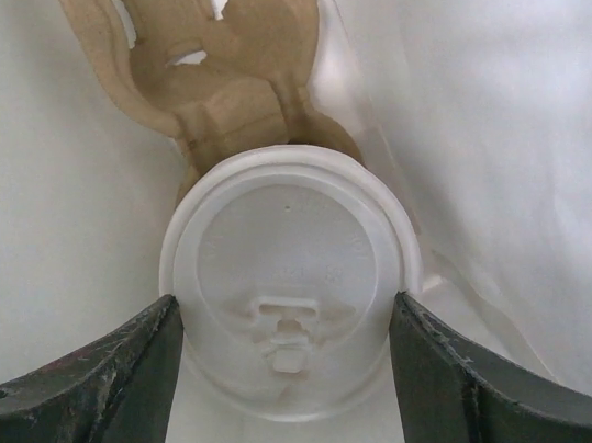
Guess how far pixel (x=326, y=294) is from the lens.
14.5 cm or so.
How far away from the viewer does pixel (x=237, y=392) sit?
The camera is 15.3 cm from pixel (x=237, y=392).
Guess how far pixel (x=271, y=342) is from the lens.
Pixel (x=271, y=342) sits about 15.0 cm away.
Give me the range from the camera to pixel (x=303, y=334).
It's 14.9 cm away.
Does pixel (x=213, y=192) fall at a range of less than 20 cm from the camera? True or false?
true
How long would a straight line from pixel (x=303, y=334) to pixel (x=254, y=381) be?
They're about 2.3 cm apart.
